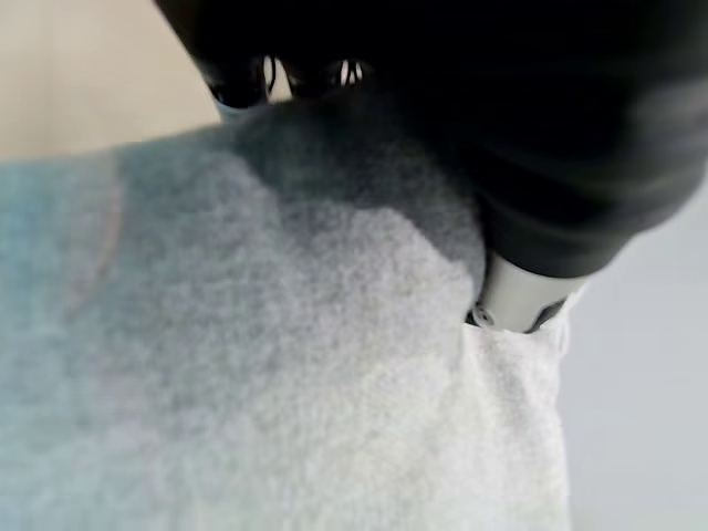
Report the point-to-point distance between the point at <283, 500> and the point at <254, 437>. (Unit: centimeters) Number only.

1.4

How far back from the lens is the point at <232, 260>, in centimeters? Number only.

7.1

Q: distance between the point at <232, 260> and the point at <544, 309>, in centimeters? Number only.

7.8

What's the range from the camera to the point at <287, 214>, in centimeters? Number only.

7.4

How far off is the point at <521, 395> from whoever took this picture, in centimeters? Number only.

11.0

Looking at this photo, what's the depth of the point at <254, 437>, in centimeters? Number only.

6.7

